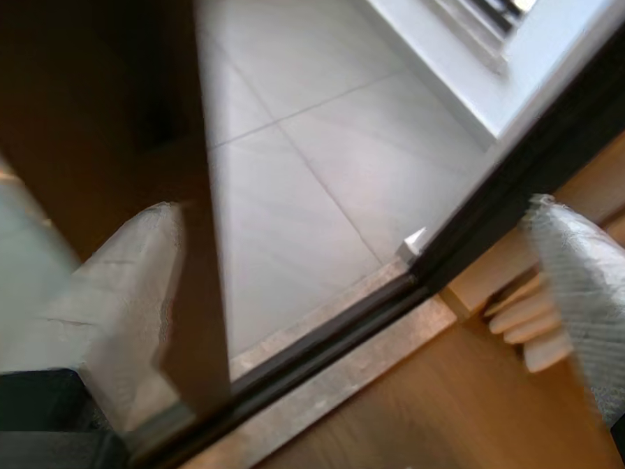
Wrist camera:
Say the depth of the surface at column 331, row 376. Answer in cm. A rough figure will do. Roughly 113 cm
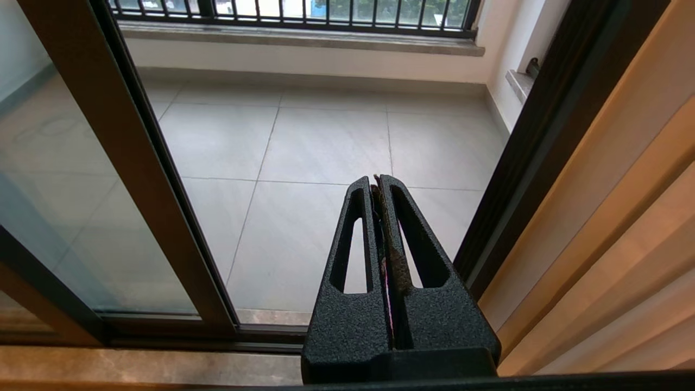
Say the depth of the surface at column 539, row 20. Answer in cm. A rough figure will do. Roughly 158 cm
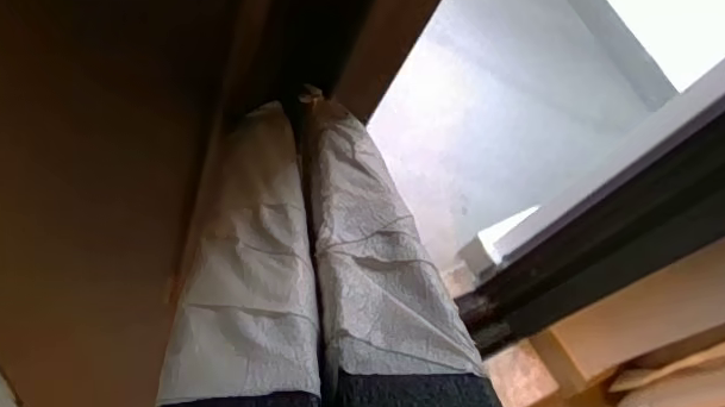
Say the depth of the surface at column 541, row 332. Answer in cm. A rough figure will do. Roughly 126 cm
